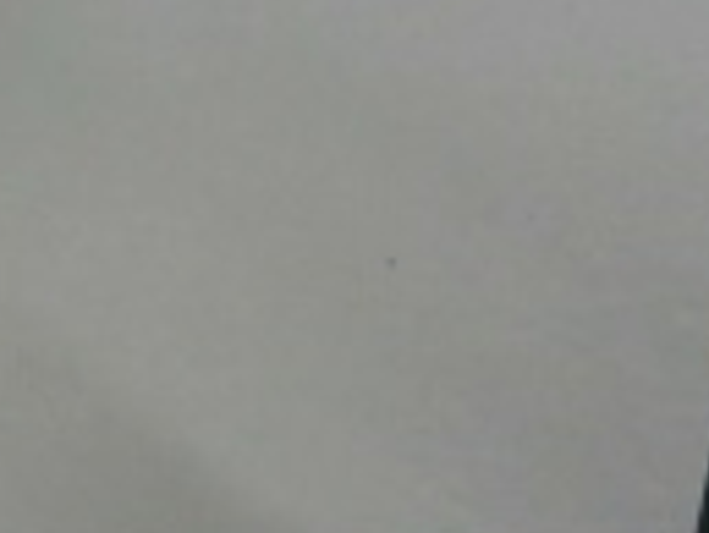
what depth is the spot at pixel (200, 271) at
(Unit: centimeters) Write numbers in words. eighteen centimetres
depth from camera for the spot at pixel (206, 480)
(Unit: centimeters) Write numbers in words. sixteen centimetres
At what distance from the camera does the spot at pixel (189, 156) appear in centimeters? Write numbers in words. nineteen centimetres
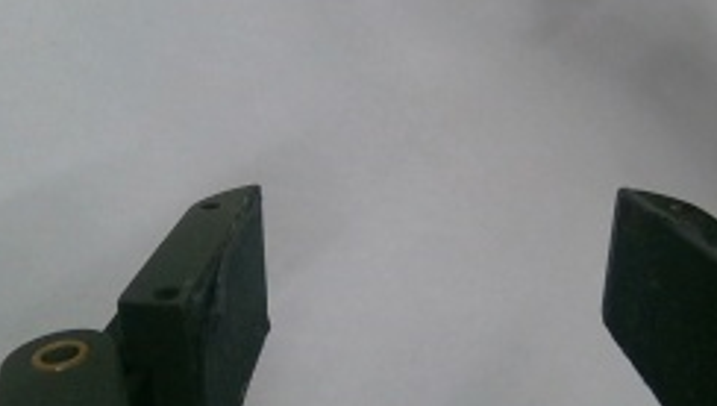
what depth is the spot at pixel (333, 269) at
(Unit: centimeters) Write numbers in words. seventeen centimetres
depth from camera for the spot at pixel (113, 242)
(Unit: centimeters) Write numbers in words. fifteen centimetres
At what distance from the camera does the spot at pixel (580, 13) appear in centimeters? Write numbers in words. thirty centimetres
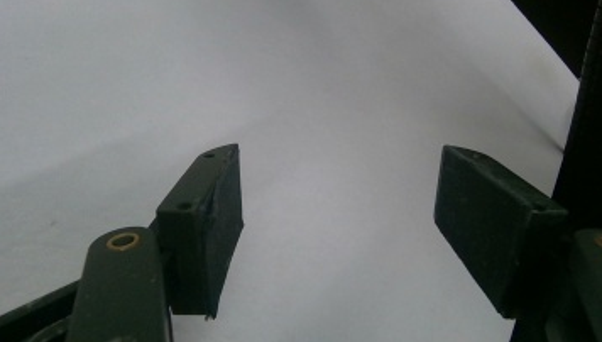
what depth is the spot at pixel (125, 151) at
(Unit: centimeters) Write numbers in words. fifteen centimetres
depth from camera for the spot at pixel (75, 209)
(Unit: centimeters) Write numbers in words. thirteen centimetres
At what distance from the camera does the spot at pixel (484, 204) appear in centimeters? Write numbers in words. nine centimetres
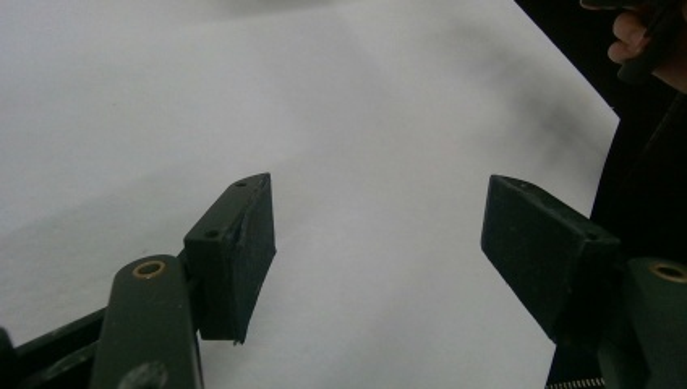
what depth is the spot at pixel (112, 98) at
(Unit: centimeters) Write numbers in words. fifteen centimetres
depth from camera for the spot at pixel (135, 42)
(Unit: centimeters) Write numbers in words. seventeen centimetres
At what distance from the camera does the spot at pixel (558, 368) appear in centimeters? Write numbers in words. twenty-one centimetres
